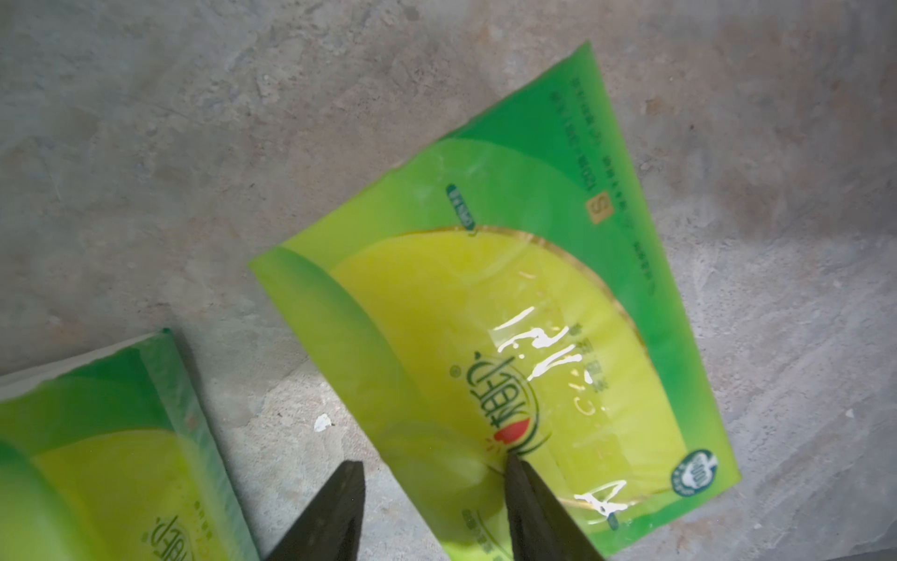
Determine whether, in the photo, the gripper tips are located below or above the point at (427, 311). In the photo, the gripper tips are below the point at (427, 311).
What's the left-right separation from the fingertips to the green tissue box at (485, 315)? It comes to 1.2 centimetres right.
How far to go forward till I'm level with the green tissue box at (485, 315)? That'd be 0.8 centimetres.
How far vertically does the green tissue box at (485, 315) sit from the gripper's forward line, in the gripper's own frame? Nudge it 4.6 centimetres up.
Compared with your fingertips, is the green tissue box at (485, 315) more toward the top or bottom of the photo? The green tissue box at (485, 315) is nearer the top of the photo than the fingertips.
